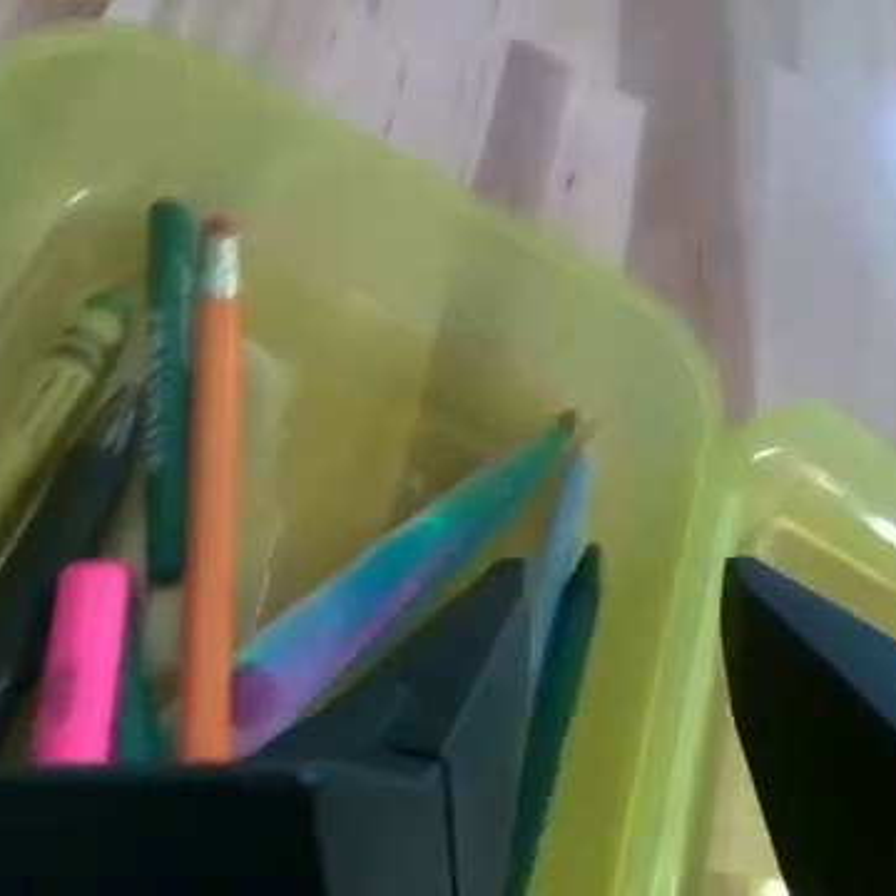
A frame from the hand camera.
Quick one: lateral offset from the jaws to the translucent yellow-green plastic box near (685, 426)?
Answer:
18 millimetres to the right
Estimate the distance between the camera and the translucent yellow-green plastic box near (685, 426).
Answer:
174 millimetres
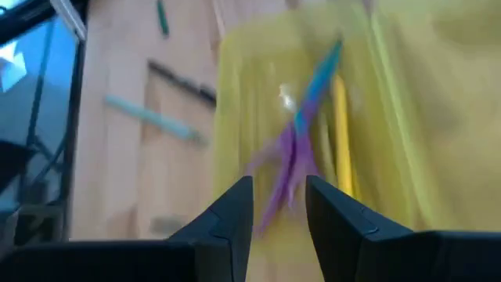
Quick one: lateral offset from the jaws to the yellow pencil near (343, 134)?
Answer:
63 millimetres to the right
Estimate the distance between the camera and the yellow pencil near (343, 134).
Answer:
215 millimetres
